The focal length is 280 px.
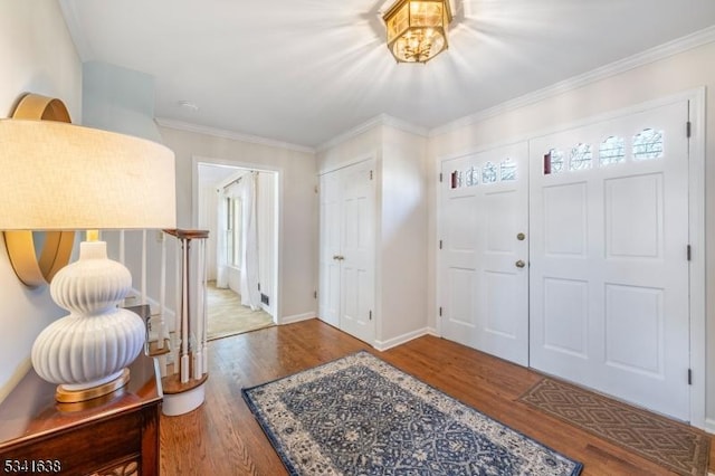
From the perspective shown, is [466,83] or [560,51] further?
[466,83]

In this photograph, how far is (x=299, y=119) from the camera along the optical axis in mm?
2918

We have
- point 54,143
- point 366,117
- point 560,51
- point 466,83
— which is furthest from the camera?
point 366,117

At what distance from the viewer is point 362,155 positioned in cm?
311

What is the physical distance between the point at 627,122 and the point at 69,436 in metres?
3.17

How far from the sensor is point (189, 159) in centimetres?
306

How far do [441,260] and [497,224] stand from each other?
723mm

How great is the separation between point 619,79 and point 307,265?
11.5 feet

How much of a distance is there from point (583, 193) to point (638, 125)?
1.71ft

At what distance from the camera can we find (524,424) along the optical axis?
1.76m

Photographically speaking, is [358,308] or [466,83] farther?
[358,308]

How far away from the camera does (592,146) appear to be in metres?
2.13

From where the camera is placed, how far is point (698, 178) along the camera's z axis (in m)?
1.71

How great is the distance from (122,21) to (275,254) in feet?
8.41

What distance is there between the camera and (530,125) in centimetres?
246

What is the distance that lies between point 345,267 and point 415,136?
5.53 ft

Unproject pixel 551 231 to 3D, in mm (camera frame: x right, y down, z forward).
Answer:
(1593, -51, 2336)

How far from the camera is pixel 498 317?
8.77 ft

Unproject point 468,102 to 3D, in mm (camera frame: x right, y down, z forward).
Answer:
(1006, -1229, 2572)

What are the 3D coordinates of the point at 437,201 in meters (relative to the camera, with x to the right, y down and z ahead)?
(0.89, -0.41, 3.18)

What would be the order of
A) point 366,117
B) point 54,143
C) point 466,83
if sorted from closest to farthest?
point 54,143, point 466,83, point 366,117

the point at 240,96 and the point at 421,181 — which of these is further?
the point at 421,181

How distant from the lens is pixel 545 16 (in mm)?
1553
